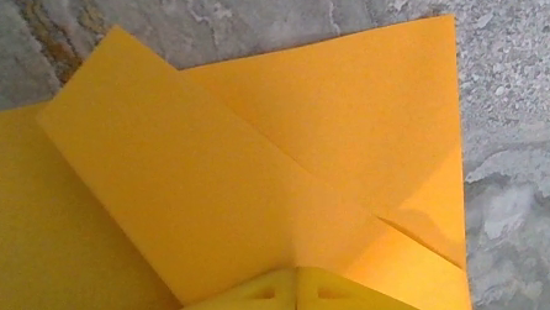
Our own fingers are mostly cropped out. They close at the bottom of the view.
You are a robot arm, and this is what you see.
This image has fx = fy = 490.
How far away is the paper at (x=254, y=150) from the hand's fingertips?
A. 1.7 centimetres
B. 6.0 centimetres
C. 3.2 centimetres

C

